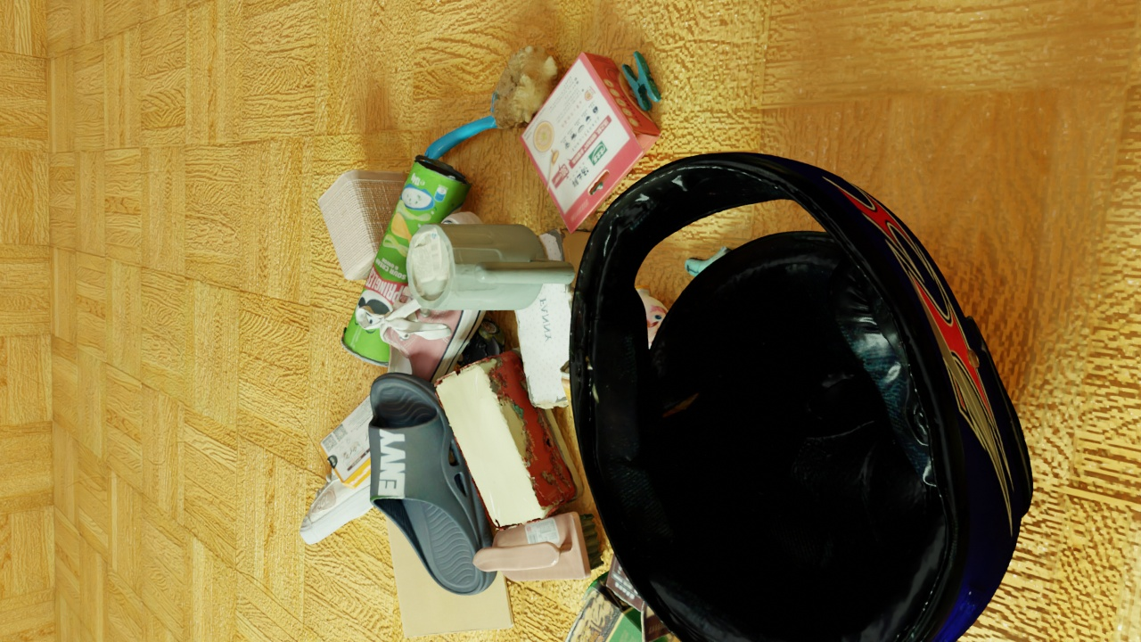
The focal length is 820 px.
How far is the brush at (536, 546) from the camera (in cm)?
83.0
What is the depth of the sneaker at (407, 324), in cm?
86.6
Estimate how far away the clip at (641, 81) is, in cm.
74.1
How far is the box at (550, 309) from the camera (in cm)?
79.5
